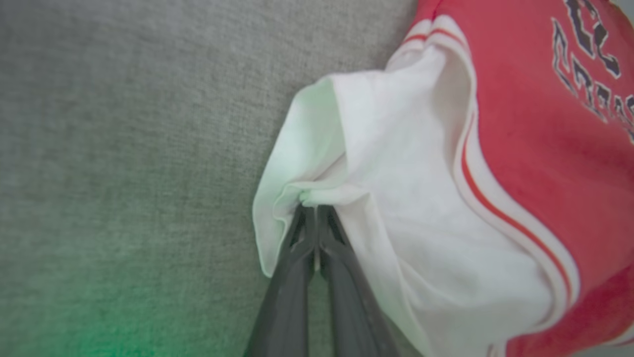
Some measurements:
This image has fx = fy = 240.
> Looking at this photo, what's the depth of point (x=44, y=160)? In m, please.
around 0.060 m
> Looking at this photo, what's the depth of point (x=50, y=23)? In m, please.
around 0.060 m
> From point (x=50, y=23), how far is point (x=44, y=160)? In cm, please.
around 3.7 cm
